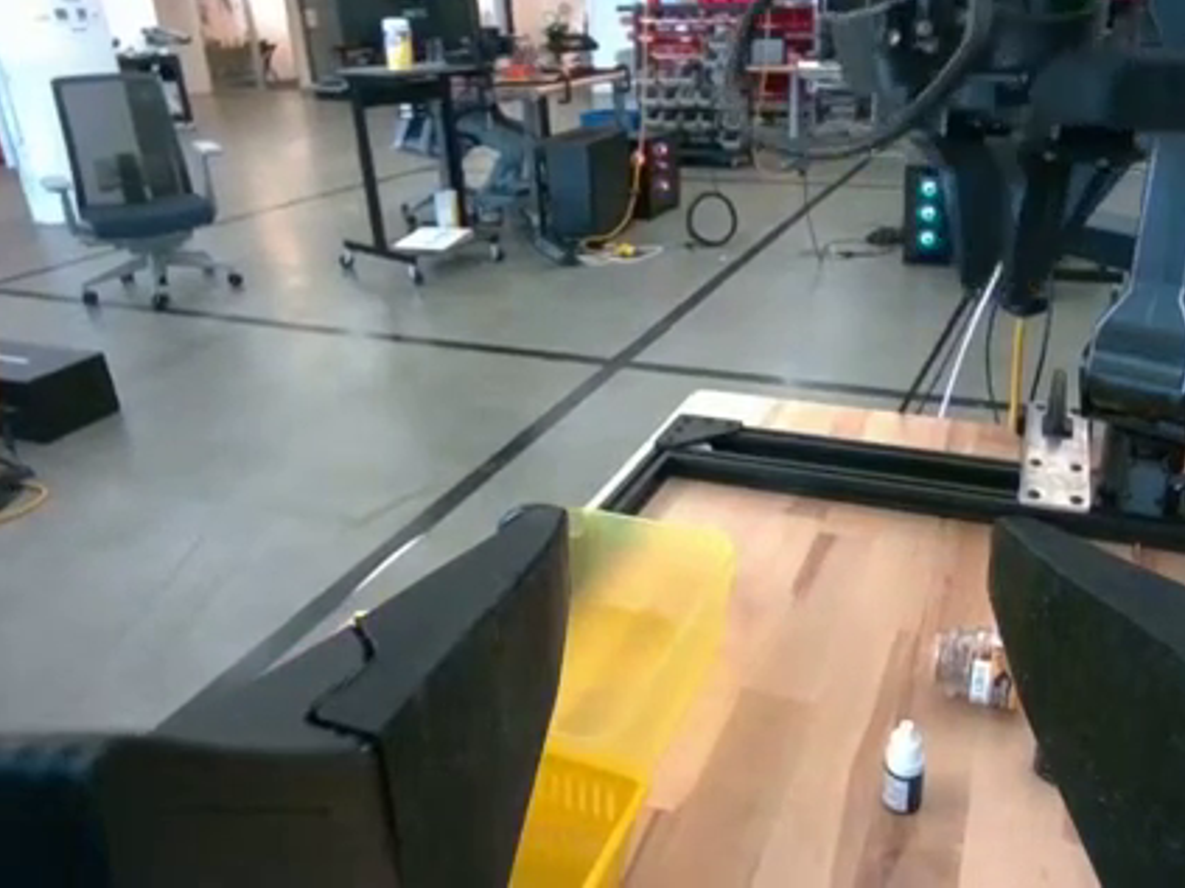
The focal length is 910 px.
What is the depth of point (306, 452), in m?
2.709
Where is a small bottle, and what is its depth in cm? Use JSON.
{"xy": [900, 794], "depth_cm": 43.6}
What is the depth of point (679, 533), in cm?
57.1
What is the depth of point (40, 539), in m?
2.307
